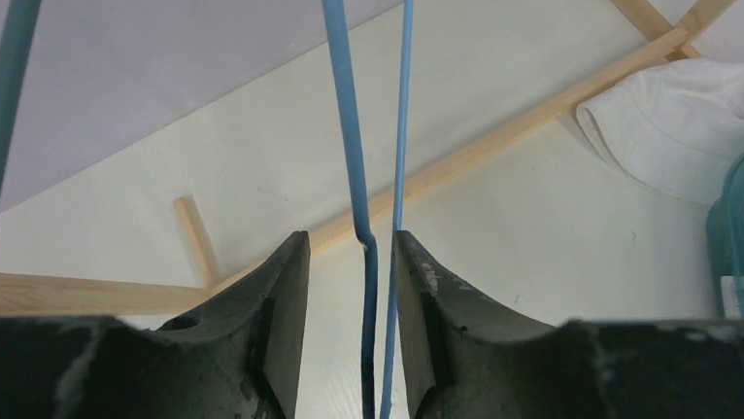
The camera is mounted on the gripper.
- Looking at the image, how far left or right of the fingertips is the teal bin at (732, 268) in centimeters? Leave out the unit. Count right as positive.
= +31.5
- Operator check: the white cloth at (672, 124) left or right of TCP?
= right
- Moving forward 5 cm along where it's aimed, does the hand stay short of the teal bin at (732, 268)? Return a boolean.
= True
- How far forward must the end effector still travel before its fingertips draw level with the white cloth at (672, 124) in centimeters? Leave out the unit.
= 24.4
